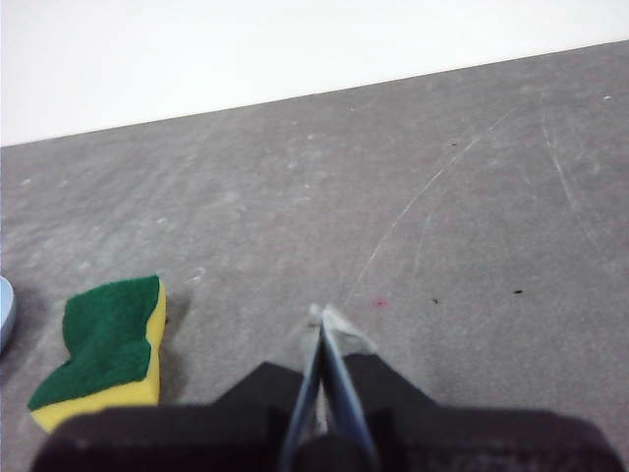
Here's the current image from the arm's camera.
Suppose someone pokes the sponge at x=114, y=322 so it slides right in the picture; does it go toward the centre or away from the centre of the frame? toward the centre
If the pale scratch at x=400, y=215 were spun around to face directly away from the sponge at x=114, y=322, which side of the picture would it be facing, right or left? right
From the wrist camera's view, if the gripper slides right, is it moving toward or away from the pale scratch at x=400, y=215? toward
